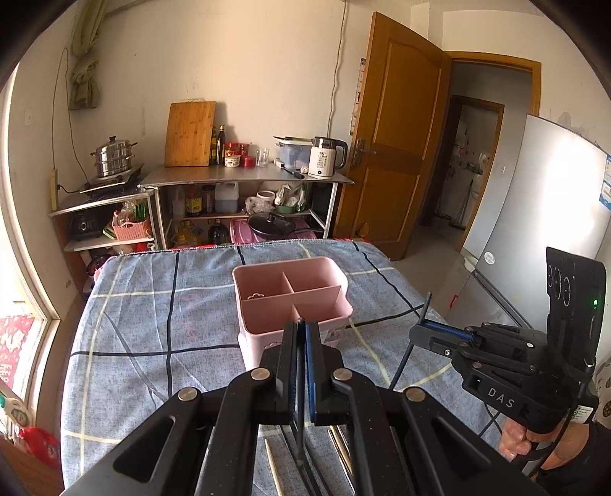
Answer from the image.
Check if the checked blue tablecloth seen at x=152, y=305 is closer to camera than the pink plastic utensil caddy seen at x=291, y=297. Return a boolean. False
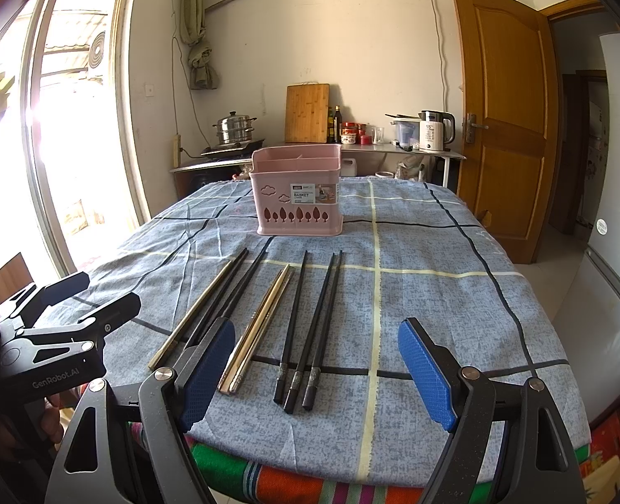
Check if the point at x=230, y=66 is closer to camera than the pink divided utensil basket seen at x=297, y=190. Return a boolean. False
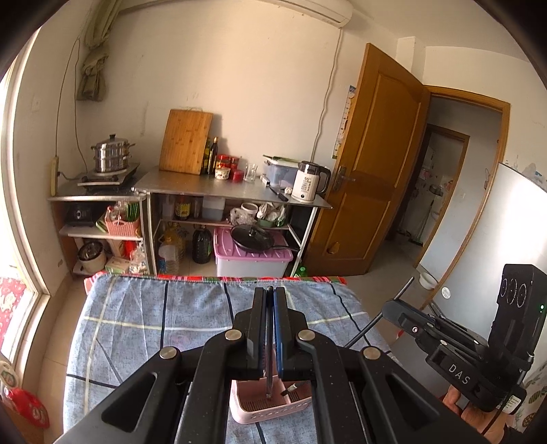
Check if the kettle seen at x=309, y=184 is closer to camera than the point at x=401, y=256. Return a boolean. True
